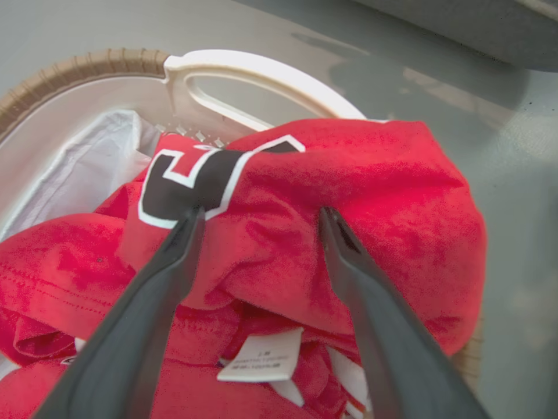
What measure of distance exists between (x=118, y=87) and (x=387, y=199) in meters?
0.14

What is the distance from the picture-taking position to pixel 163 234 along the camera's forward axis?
101mm

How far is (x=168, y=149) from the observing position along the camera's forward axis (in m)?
0.11

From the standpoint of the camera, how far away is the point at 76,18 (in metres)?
0.30

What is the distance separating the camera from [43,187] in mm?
140

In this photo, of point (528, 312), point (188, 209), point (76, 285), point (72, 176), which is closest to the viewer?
point (188, 209)

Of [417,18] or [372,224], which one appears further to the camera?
[417,18]

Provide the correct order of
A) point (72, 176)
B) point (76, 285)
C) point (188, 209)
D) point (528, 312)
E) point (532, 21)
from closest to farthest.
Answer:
point (188, 209) < point (76, 285) < point (72, 176) < point (532, 21) < point (528, 312)

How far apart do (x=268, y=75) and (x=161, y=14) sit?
30.2 cm

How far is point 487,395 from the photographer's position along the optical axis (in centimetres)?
26.8

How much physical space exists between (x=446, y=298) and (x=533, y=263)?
29.2 cm

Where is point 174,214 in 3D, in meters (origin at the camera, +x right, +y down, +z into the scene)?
(-0.038, 0.002, 0.101)

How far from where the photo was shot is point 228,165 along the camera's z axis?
0.10 m

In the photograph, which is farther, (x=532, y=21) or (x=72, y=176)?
(x=532, y=21)

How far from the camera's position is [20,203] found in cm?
13.3

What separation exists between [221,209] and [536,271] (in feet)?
1.17

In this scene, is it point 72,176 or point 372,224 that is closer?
point 372,224

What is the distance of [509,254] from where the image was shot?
0.30 m

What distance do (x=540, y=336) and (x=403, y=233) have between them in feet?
1.01

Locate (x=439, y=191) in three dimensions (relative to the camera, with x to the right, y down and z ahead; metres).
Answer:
(0.056, -0.006, 0.103)

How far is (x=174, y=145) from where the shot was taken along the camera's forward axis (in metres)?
0.11

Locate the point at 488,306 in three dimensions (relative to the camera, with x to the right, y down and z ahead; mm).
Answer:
(204, 94, 289)

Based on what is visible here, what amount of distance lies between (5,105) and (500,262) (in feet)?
1.33
